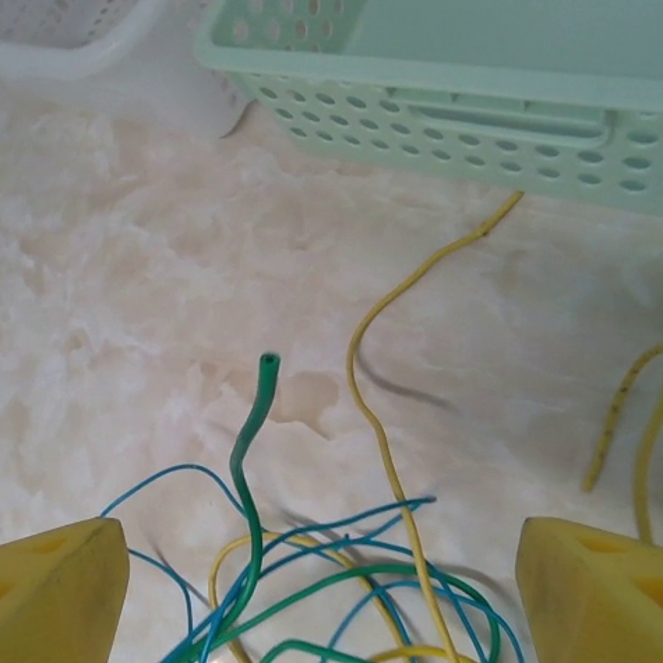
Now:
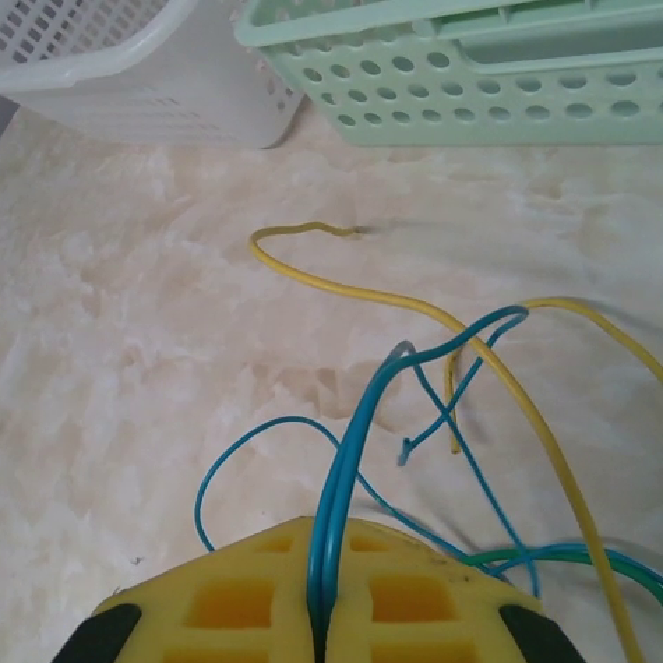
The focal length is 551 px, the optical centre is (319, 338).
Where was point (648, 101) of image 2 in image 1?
[567, 171]
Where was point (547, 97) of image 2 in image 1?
[484, 151]
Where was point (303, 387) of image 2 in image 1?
[249, 389]
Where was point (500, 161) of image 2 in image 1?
[439, 191]
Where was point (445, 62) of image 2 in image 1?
[396, 109]
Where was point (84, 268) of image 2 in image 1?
[23, 239]
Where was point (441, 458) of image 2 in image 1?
[367, 469]
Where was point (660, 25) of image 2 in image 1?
[580, 126]
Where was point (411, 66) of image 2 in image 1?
[363, 105]
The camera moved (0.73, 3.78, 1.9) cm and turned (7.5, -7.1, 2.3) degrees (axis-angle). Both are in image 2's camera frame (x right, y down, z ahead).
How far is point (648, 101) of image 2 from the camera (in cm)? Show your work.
Match in image 1: (567, 171)
Lens distortion: small
With the camera's turn undone = (567, 171) rotated by (-7.5, 7.1, -2.3) degrees = (639, 228)
Disparity in y = 228 - 101 = 127 px
Pixels from centre = 228 - 338 = -110 px
Depth = (focal length * move down - pixels from centre * move ahead) / disparity = (551 * 3.78 - (-110) * 1.9) / 127 = (2082.78 - (-209)) / 127 = 2291.78 / 127 = 18.0 cm
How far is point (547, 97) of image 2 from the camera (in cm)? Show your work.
Match in image 1: (484, 151)
Lens distortion: small
With the camera's turn undone = (484, 151) rotated by (-7.5, 7.1, -2.3) degrees = (548, 214)
Disparity in y = 214 - 97 = 117 px
Pixels from centre = 214 - 338 = -124 px
Depth = (focal length * move down - pixels from centre * move ahead) / disparity = (551 * 3.78 - (-124) * 1.9) / 117 = (2082.78 - (-235.6)) / 117 = 2318.38 / 117 = 19.8 cm
